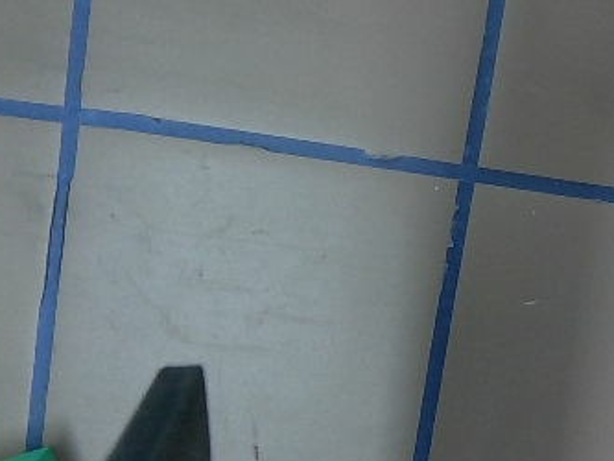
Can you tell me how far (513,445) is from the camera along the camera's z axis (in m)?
0.533

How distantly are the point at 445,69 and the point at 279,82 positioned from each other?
98mm

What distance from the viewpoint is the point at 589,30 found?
1.587 ft

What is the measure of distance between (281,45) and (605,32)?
0.624 ft

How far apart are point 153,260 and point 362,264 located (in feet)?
0.410

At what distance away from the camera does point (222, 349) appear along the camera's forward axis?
53.9 cm

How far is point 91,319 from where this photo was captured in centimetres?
54.3

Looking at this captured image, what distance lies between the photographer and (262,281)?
529 mm

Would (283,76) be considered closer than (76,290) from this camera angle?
Yes

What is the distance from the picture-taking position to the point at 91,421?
555mm

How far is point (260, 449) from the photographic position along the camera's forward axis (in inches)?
21.60

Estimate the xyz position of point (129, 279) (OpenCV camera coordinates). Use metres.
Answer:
(-0.105, 0.029, 0.537)

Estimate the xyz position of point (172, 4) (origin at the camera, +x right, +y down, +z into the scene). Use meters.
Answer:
(-0.078, -0.131, 0.504)

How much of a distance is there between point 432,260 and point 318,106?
0.378ft

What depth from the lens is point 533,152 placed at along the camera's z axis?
500 mm

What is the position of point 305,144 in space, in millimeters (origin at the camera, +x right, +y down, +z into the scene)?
(-1, -51, 512)

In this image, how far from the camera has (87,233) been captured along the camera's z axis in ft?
1.751

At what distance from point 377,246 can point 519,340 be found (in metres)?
0.104

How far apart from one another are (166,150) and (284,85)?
80 millimetres

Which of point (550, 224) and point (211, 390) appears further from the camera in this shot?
point (211, 390)
